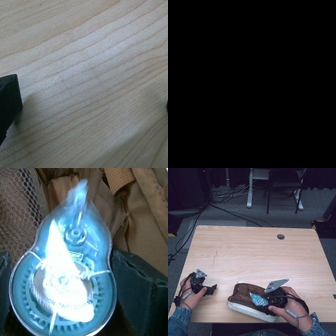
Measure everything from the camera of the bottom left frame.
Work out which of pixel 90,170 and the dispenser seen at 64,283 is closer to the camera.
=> In the comparison between pixel 90,170 and the dispenser seen at 64,283, the closer to the camera is the dispenser seen at 64,283.
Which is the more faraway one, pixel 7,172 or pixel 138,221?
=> Depth comparison of pixel 7,172 and pixel 138,221: the farther is pixel 7,172.
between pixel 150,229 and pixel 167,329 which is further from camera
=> In terms of distance to the camera, between pixel 150,229 and pixel 167,329 the larger belongs to pixel 150,229.
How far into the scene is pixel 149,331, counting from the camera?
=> Pixel 149,331 sits 7.5cm from the camera.
